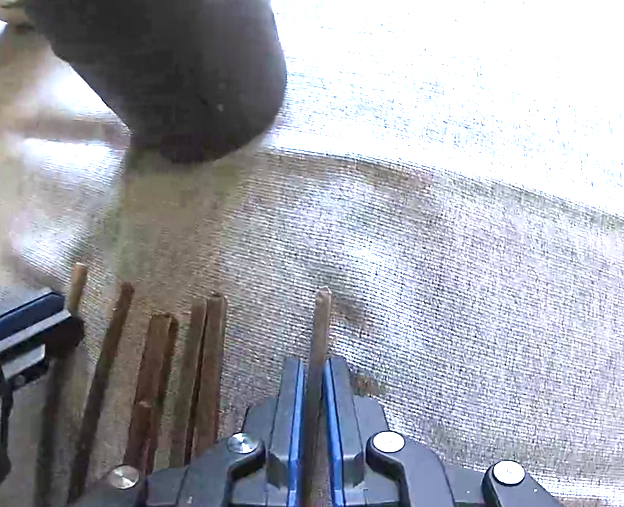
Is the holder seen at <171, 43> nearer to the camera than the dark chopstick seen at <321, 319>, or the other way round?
The dark chopstick seen at <321, 319> and the holder seen at <171, 43> differ in depth, and the closer of them is the holder.

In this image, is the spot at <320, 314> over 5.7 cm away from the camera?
yes

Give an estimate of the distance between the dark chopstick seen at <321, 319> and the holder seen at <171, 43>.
The estimated distance from the holder seen at <171, 43> to the dark chopstick seen at <321, 319> is 10.1 cm.

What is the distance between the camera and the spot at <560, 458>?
By my estimate, the spot at <560, 458> is 10.7 cm from the camera.

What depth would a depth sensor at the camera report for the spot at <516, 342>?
The depth of the spot at <516, 342> is 12.1 cm.

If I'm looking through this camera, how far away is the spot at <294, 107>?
By my estimate, the spot at <294, 107> is 15.7 cm from the camera.

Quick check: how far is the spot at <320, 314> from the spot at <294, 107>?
The spot at <320, 314> and the spot at <294, 107> are 8.7 cm apart.

